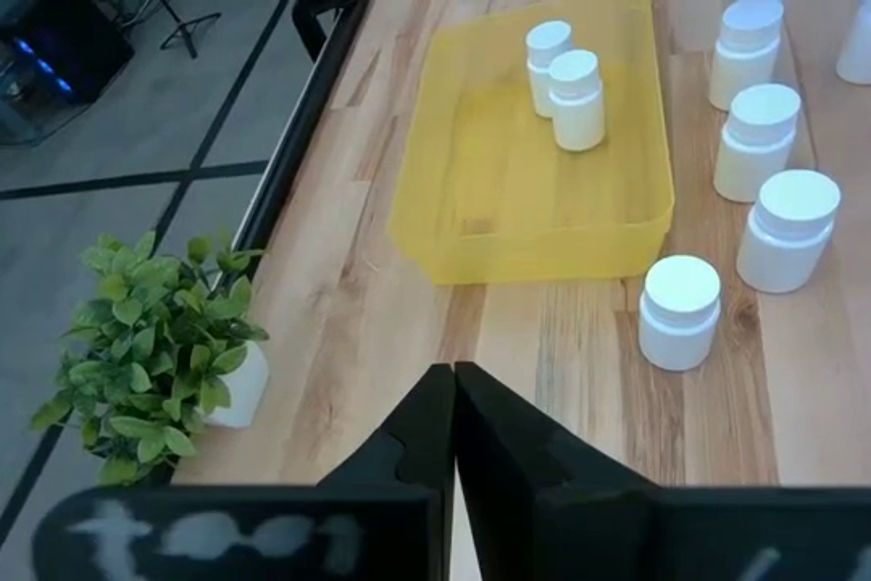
1. how far is the yellow basket at [520, 210] off the gripper centerline, left or right, in centimeters? No need to be exact.
right by 8 cm
2. What distance along the pointing axis separates the jaws from the yellow basket at [520, 210], in centimeters? No need to be exact.
around 33 cm
3. You're trying to reach the bottle at [787, 233]. Move left or right?
right
4. Teleop check — nudging the hand 8 cm forward, would it still be short of the small plant at [165, 330]? Reply YES or NO.
YES
5. Lateral offset, tool tip to the small plant at [165, 330], in centimeters? No need to be exact.
left by 16 cm
